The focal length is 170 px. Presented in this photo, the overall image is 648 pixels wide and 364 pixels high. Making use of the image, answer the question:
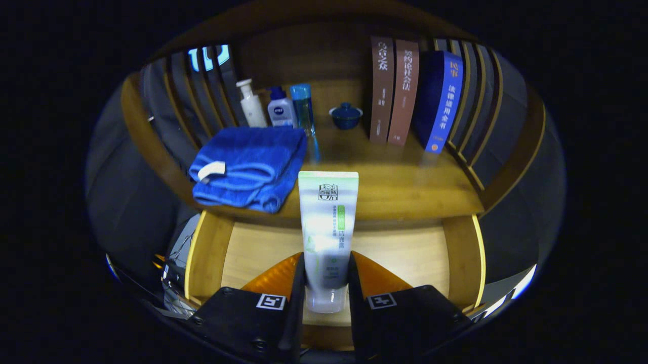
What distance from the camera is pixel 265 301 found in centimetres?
5.1

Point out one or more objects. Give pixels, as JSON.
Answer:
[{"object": "counter", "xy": [405, 177]}, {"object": "open drawer", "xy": [405, 253]}, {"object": "tube", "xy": [327, 222]}]

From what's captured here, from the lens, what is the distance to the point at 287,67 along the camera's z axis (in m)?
0.27

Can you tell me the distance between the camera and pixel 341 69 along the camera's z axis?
0.28 metres

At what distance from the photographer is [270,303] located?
5.1 centimetres

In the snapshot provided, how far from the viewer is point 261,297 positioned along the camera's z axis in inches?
2.15
